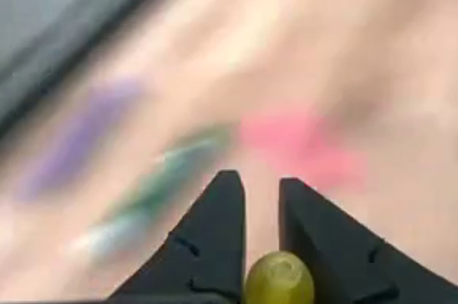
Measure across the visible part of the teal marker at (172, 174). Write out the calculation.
True size ≈ 13.6 cm
Edge pixels: (92, 256), (221, 125)
Size in the image = sqrt((221 - 92)^2 + (256 - 125)^2) = 184 px
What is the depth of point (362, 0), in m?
0.50
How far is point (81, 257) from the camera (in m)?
0.34
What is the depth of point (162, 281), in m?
0.06
